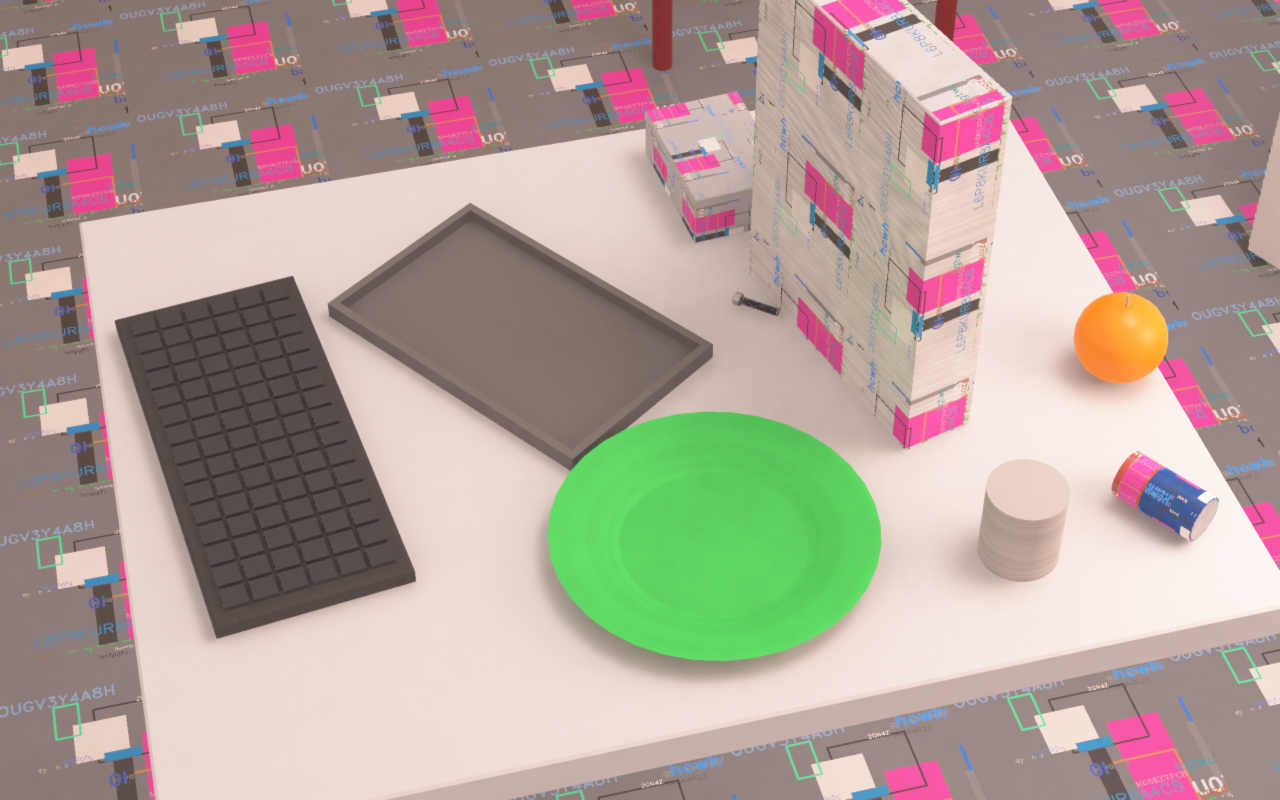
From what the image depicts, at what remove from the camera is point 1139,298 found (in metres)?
1.584

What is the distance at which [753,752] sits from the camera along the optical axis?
7.791 feet

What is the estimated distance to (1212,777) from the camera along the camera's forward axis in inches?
92.47

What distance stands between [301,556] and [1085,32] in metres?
2.049

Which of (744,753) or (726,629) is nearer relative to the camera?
(726,629)

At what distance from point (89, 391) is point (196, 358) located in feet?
3.923

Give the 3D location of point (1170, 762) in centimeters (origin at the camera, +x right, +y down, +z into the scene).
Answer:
(54.0, 36.9, 236.2)

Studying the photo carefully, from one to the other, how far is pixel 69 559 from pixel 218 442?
1.088 metres

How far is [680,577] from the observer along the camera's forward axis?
147.8 cm

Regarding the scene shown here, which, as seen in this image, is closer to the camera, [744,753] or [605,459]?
[605,459]

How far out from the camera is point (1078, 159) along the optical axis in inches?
119.98

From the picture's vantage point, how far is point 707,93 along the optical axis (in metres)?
3.153

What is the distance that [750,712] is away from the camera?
1.407 meters

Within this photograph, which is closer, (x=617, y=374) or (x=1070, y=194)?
(x=617, y=374)

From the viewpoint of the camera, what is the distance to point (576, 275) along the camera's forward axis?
167.3 cm

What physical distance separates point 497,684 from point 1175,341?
62.22 inches

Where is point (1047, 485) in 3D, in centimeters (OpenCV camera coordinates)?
(25.6, 5.4, 145.8)
